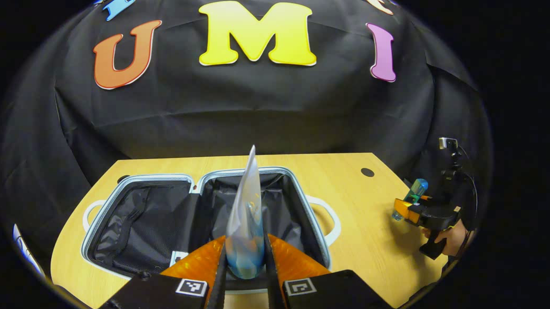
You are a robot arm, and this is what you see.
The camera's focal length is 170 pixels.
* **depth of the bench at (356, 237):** 28.6 centimeters
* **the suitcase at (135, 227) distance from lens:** 21.1 centimeters
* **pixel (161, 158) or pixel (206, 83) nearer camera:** pixel (206, 83)
